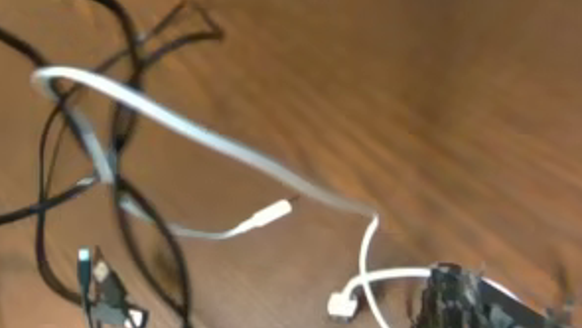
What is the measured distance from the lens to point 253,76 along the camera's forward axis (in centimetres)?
47.4

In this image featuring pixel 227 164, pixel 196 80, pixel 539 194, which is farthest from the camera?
pixel 196 80

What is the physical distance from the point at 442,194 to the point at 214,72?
189mm

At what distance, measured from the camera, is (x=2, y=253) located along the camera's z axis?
20.46 inches

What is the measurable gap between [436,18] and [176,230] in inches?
8.92

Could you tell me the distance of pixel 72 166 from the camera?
1.698ft

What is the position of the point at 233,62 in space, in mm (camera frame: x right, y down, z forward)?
(-44, -77, 485)

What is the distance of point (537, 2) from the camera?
414mm

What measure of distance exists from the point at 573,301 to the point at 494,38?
6.08 inches

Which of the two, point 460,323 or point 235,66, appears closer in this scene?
point 460,323

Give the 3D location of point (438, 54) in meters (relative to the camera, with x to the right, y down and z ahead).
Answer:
(0.090, -0.070, 0.428)

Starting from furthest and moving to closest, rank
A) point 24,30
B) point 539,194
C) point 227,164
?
point 24,30
point 227,164
point 539,194

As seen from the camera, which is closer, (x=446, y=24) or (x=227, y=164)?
(x=446, y=24)

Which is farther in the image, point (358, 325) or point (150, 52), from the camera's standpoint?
point (150, 52)

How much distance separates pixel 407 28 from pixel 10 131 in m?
0.36

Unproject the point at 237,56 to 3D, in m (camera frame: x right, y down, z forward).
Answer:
(-0.041, -0.082, 0.485)

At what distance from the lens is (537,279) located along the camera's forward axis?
0.37 m

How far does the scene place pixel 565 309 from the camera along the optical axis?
14.40 inches

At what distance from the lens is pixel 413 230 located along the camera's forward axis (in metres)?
0.40

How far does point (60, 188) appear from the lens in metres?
0.52

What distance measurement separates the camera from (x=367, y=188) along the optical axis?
0.42 m

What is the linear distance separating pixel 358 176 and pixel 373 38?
0.10 m

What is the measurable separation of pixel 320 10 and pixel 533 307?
0.23m
